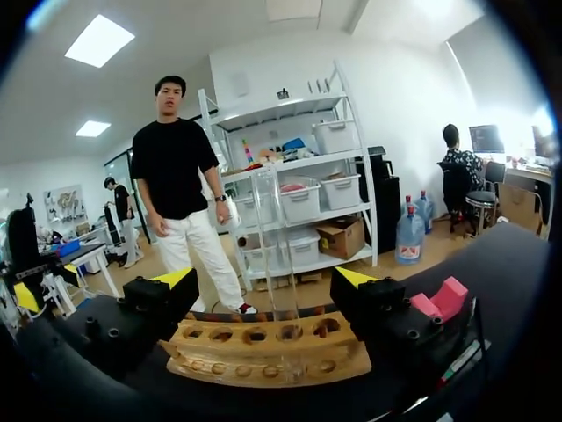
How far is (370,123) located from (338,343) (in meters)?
2.034

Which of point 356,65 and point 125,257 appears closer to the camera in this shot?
point 356,65

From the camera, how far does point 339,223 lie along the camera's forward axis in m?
1.477

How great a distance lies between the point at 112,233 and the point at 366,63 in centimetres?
493.9

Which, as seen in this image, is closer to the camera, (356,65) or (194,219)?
(194,219)

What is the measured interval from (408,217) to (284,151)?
1209mm

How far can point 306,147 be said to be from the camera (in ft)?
5.616

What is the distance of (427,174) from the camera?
1599 millimetres

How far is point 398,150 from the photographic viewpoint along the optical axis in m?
1.613

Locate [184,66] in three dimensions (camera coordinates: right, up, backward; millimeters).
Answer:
(-1195, 1952, -1873)

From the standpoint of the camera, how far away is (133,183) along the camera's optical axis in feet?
11.357

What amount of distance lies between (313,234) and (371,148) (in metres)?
1.043

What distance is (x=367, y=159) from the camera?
1.231m

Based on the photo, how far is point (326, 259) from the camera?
144.8cm

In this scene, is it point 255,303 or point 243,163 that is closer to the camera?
point 255,303

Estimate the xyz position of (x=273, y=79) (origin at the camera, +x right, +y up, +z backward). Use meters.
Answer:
(0.042, 1.300, -1.615)

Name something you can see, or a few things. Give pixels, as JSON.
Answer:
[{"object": "clear glass test tube", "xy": [271, 211]}, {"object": "rack", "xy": [263, 359]}]

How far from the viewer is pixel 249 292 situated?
1.522 metres
